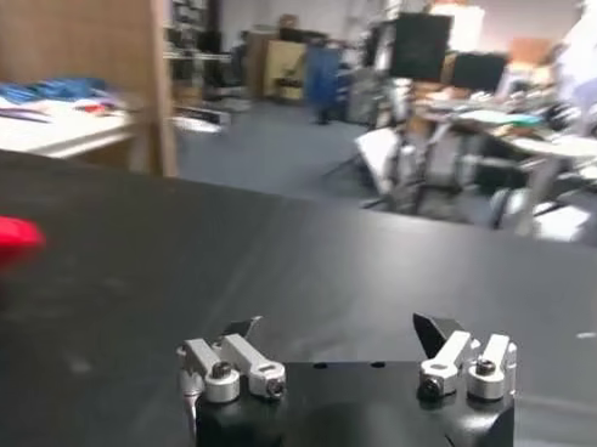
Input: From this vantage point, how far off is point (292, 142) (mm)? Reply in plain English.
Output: Looking through the camera, point (292, 142) is about 4483 millimeters away.
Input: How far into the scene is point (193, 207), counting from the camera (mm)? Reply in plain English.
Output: Looking through the camera, point (193, 207) is about 572 millimeters away.
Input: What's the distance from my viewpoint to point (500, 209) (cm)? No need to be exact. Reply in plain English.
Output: Point (500, 209) appears at a camera distance of 219 centimeters.
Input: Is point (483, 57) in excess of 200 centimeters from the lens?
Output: Yes
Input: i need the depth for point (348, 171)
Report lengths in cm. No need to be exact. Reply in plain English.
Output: Looking through the camera, point (348, 171) is about 370 centimeters away.
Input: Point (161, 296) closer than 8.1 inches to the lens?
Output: No
